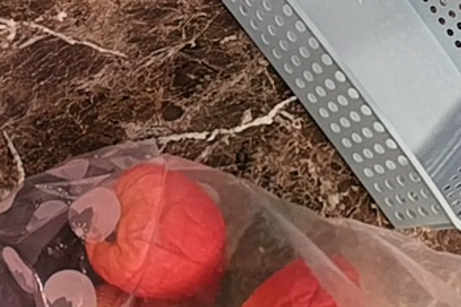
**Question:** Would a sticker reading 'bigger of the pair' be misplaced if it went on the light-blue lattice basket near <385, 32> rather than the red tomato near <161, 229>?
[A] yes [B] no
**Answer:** B

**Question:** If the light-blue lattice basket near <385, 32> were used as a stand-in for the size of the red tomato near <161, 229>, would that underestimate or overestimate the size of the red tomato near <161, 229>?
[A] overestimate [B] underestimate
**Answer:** A

